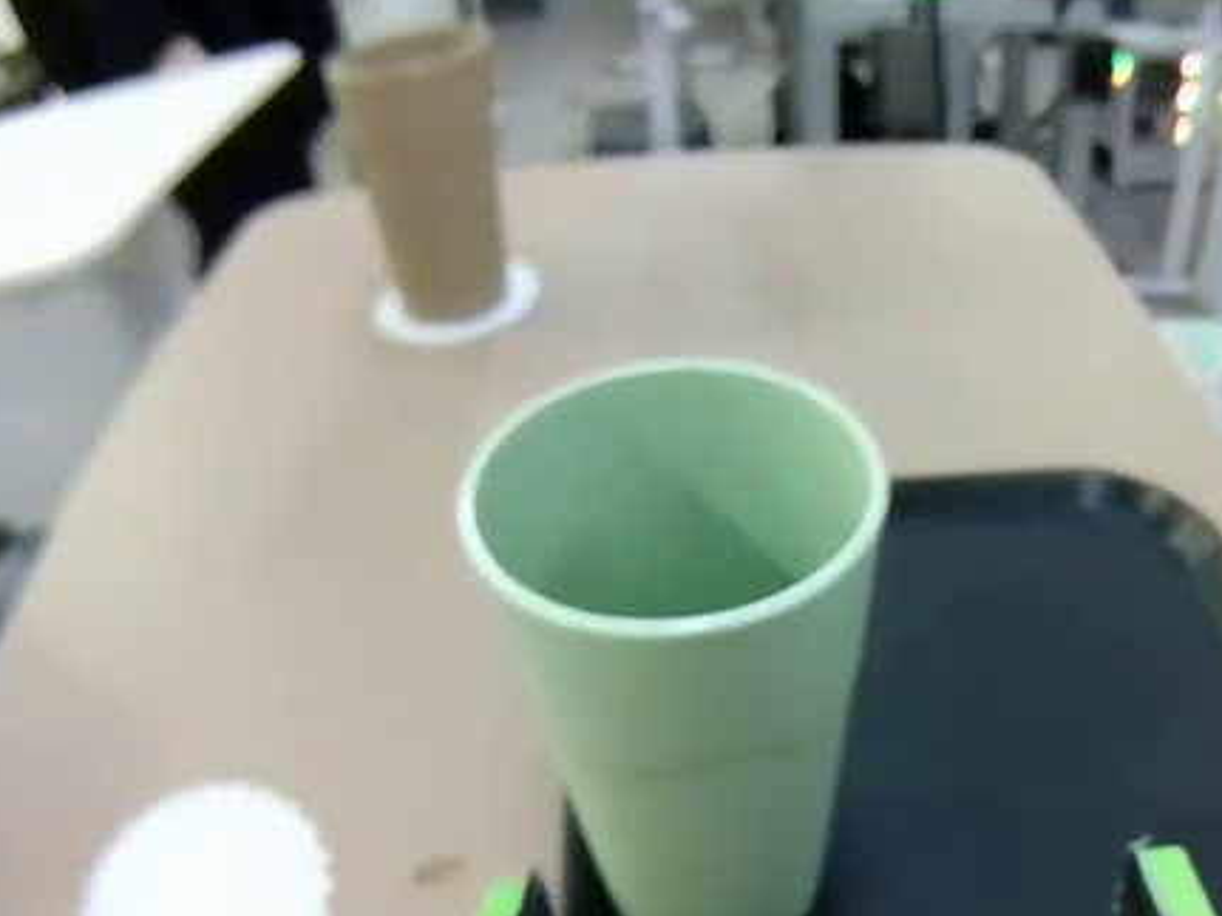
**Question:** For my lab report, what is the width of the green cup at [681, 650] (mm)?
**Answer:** 73 mm wide.

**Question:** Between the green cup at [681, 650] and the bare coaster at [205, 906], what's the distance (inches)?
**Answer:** Straight line: 9.2 in.

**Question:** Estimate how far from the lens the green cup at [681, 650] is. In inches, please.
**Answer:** Its depth is about 7.1 in.

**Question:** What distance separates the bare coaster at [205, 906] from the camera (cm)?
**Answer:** It's 30.2 cm away.

